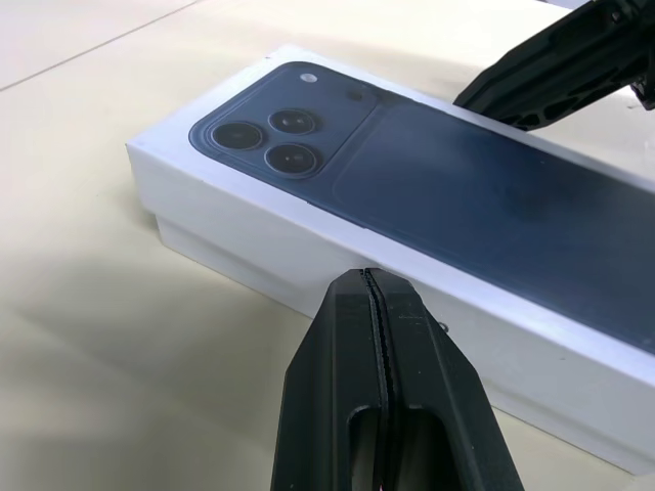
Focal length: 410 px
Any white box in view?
Yep
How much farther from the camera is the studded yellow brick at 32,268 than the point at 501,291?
No studded yellow brick visible
